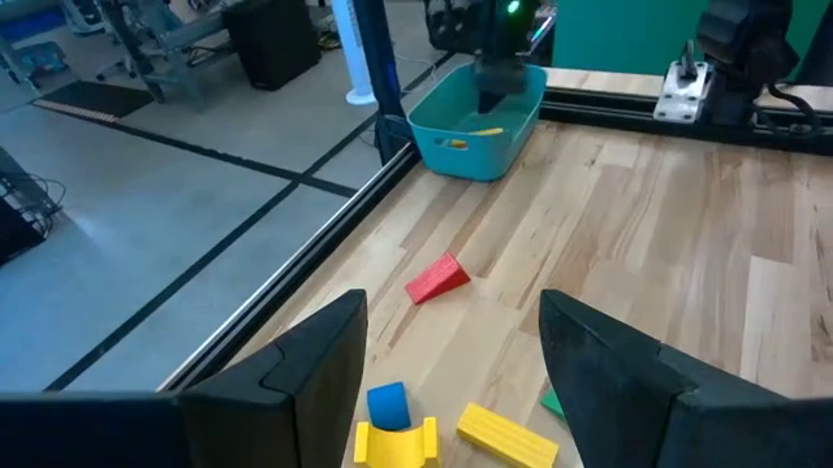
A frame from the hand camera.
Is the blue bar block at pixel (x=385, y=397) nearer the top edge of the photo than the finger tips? No
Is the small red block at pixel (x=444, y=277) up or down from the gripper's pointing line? Down
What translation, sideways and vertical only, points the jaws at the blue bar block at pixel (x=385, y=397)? Left by 3.8 cm and down by 18.2 cm
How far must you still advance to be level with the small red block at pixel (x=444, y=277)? 29.2 cm
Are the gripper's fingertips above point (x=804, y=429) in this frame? Yes
